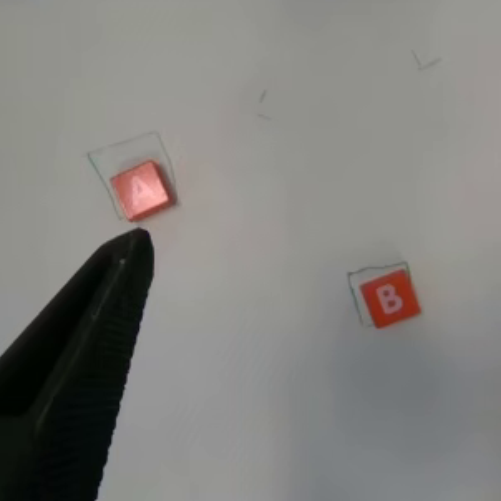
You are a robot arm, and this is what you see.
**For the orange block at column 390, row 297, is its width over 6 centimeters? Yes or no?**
No.

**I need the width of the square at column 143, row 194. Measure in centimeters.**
Approximately 3.2 centimeters.

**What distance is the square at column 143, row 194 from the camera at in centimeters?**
Approximately 33.9 centimeters.

